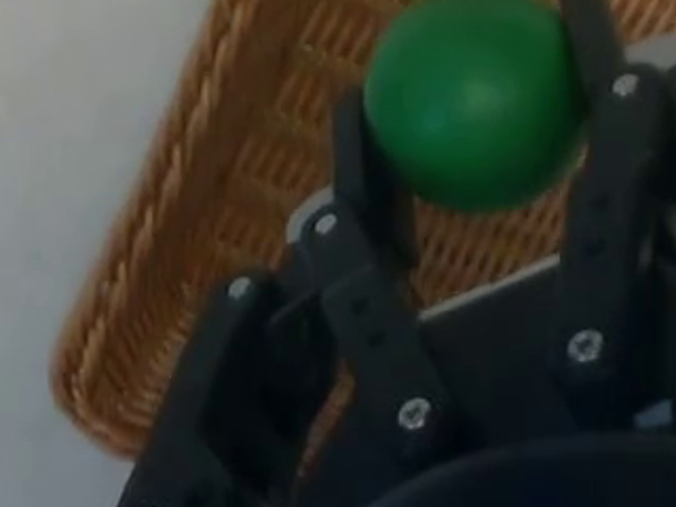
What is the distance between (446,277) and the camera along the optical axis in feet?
1.44

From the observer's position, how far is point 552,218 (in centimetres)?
42.0

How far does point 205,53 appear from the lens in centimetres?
34.8

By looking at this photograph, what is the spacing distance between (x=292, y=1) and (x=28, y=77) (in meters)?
0.11

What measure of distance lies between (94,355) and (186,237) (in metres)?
0.05

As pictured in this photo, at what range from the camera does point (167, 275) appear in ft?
1.41

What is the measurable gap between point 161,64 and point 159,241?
0.211 feet

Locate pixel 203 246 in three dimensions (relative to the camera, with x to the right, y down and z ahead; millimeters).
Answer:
(-46, -3, 438)

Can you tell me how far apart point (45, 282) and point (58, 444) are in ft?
0.26

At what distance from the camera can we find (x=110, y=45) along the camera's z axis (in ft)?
1.38

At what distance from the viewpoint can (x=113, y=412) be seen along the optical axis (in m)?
0.42

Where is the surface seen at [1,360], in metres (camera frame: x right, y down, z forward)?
(-0.131, 0.041, 0.497)

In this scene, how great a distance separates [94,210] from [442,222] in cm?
12.5

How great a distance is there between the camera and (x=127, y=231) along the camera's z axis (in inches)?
14.94

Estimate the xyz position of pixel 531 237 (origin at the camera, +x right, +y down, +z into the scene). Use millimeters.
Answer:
(64, -5, 427)

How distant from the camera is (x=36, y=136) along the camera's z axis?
1.446 feet

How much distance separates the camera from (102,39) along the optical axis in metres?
0.42

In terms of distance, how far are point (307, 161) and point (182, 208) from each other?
5.1cm
